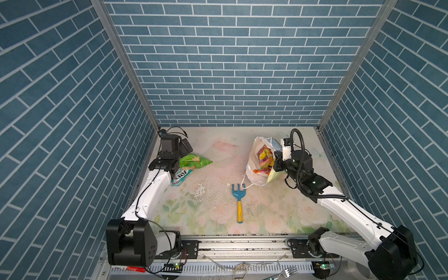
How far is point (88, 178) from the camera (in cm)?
67.2
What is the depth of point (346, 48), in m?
0.876
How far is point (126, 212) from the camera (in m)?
0.432
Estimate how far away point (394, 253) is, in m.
0.390
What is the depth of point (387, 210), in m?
0.738
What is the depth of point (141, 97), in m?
1.064
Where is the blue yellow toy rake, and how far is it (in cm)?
(239, 194), 90.3 cm
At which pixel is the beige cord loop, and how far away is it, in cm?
(243, 264), 70.5 cm
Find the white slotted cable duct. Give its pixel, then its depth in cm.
(210, 267), 71.4 cm
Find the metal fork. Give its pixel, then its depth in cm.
(289, 271), 69.2 cm
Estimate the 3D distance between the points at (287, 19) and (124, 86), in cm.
87.9
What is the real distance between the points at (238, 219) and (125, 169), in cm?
64.9
